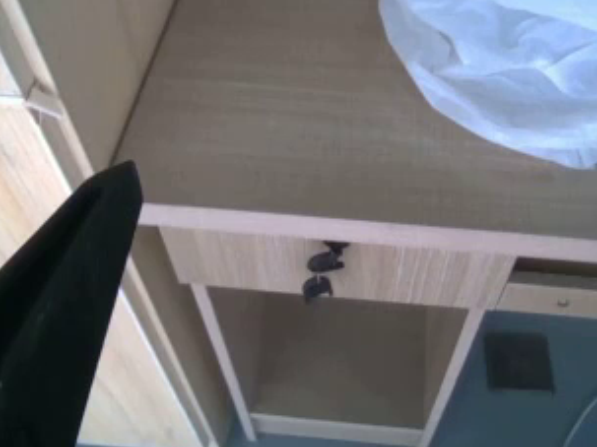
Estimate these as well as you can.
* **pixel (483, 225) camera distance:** 45.9 centimeters
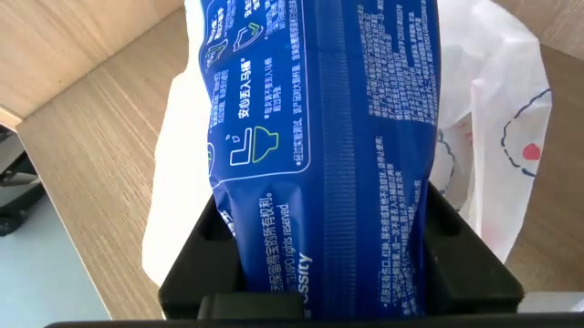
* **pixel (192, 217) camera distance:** 24.6 centimeters
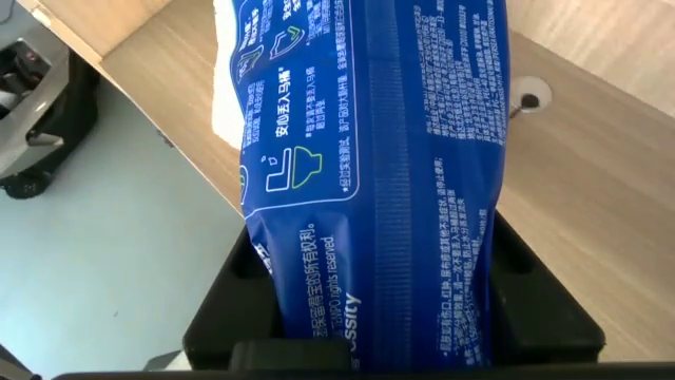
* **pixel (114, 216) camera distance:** 127.5 centimeters
